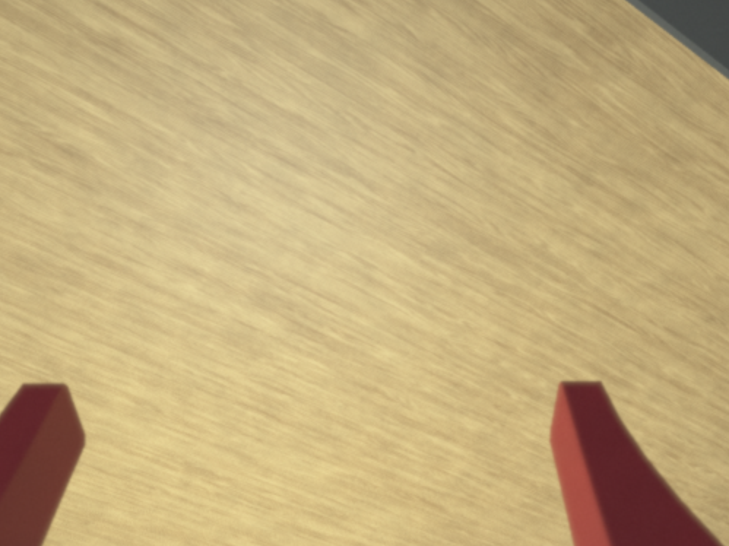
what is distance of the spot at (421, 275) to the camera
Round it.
about 126 cm
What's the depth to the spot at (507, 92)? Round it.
about 105 cm
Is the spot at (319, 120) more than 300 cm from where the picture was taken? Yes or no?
no
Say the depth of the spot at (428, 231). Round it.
about 120 cm
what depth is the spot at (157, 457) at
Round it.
about 155 cm
